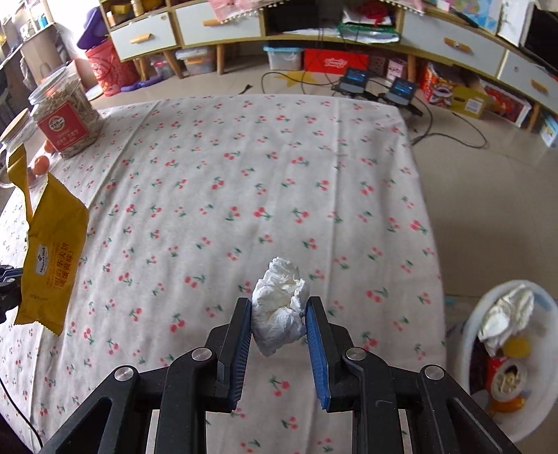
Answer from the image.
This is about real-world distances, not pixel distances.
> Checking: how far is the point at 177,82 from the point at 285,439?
Approximately 139 centimetres.
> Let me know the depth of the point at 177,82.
Approximately 103 centimetres.
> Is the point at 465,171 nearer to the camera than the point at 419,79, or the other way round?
The point at 465,171.
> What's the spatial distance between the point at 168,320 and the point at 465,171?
Approximately 86 centimetres.
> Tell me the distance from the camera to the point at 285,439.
Approximately 14 centimetres.
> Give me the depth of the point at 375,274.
Approximately 20 centimetres.
